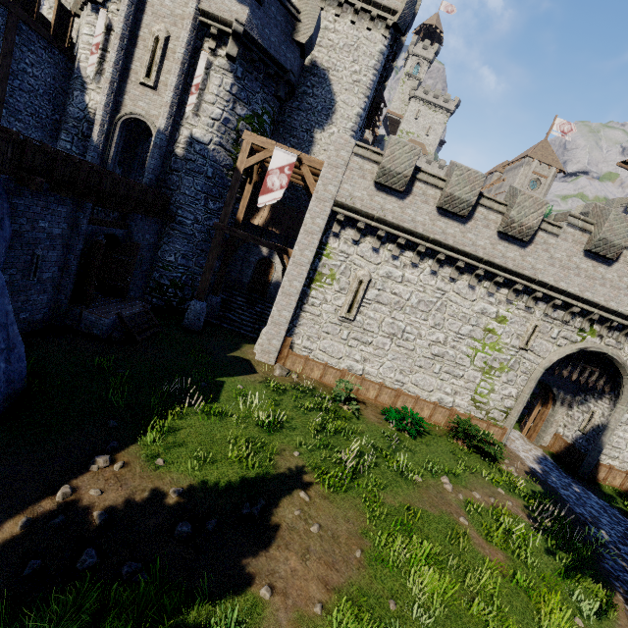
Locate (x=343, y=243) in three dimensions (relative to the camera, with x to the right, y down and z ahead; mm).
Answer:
(1407, -3299, 14766)

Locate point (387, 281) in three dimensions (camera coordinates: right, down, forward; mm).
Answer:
(3509, -1578, 15070)

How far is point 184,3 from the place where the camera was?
1475cm

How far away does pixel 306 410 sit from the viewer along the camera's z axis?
40.0 feet

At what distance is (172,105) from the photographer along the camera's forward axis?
49.6 ft

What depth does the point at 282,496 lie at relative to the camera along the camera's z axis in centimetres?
777

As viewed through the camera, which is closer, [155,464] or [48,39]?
[155,464]

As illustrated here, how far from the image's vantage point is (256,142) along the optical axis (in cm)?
1446

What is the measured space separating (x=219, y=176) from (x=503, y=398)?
18945 mm

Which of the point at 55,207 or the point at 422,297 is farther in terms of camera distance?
the point at 422,297

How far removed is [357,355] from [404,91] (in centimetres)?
8374

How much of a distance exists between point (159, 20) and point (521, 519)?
25794 millimetres

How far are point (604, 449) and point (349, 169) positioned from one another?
64.1 feet

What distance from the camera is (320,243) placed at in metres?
14.8

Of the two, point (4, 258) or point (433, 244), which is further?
point (433, 244)

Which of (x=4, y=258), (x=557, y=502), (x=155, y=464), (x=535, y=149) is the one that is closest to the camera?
(x=155, y=464)

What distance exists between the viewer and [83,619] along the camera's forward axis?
4410 mm

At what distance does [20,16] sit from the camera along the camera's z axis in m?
13.0

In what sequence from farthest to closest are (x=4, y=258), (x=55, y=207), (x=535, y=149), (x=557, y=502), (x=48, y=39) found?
(x=535, y=149) → (x=48, y=39) → (x=557, y=502) → (x=55, y=207) → (x=4, y=258)

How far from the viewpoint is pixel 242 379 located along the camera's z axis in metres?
12.7

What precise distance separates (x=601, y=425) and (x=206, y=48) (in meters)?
27.9

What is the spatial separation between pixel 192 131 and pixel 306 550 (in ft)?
58.7

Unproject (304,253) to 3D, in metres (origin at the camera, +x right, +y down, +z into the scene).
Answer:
(-0.43, -2.76, 14.36)
